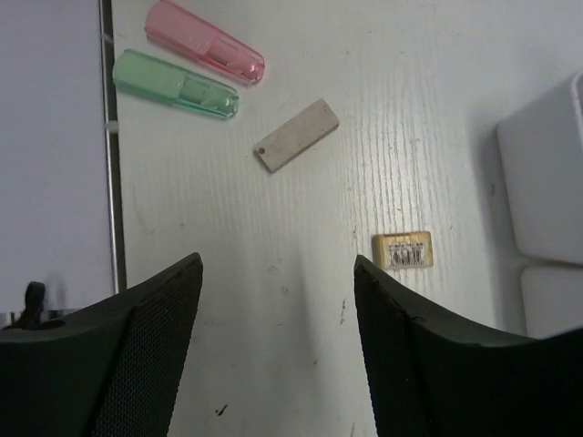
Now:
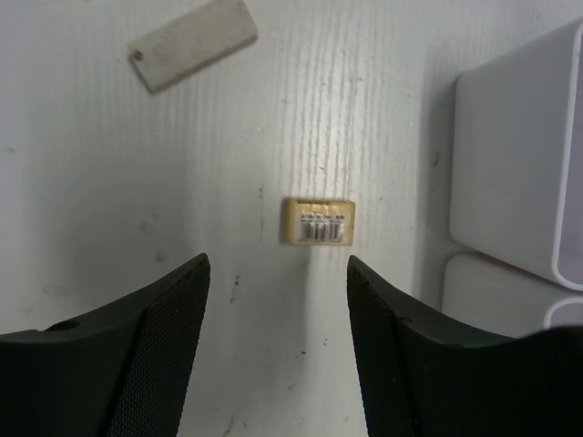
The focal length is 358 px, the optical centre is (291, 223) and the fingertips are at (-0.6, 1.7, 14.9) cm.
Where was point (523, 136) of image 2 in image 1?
[554, 161]
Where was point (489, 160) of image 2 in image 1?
[535, 183]
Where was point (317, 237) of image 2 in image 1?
[404, 261]
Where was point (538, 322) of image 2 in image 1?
out of view
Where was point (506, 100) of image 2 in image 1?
[536, 137]
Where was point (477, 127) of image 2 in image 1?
[520, 160]
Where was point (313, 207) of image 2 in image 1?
[397, 238]
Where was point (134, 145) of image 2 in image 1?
[260, 211]
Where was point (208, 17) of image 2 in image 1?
[304, 119]
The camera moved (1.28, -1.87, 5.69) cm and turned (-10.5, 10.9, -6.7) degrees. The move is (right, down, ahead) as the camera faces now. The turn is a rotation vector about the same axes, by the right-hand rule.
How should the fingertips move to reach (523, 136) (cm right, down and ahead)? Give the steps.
Match in image 1: (554, 161)
Lens distortion: small
Without the rotation = (554, 161) rotated by (10.5, -10.9, 6.7) degrees = (477, 127)
Parallax in x = 477 − 523 = -46 px
Pixels from centre = 477 − 291 = 186 px
Depth = (focal length × move right − pixels from centre × move ahead) ÷ parallax = (358 × 1.28 − 186 × 5.69) ÷ (-46) = (458.24 − 1058.34) ÷ (-46) = -600.1 ÷ (-46) = 13.0 cm
Right of the camera ≈ 8.5 cm
Down from the camera ≈ -3.3 cm
From the fingertips = (right, down, depth) − fingertips = (8.5, -3.3, 13.0) − (-0.6, 1.7, 14.9) = (9.1, -5.0, -1.9) cm
Between the fingers? no
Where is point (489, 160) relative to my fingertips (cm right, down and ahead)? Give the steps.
Match in image 1: (535, 183)
Lens distortion: small
Without the rotation = (535, 183) rotated by (10.5, -10.9, 6.7) degrees = (457, 146)
Parallax in x = 457 − 489 = -32 px
Pixels from centre = 457 − 291 = 166 px
Depth = (focal length × move right − pixels from centre × move ahead) ÷ parallax = (358 × 1.28 − 166 × 5.69) ÷ (-32) = (458.24 − 944.54) ÷ (-32) = -486.3 ÷ (-32) = 15.2 cm
Right of the camera = (x − centre x) × depth ÷ focal length = (489 − 291) × 15.2 ÷ 358 = 8.4 cm
Down from the camera = (y − centre y) × depth ÷ focal length = (160 − 223) × 15.2 ÷ 358 = -2.7 cm
From the fingertips = (right, down, depth) − fingertips = (8.4, -2.7, 15.2) − (-0.6, 1.7, 14.9) = (9.0, -4.4, 0.3) cm
Between the fingers? no
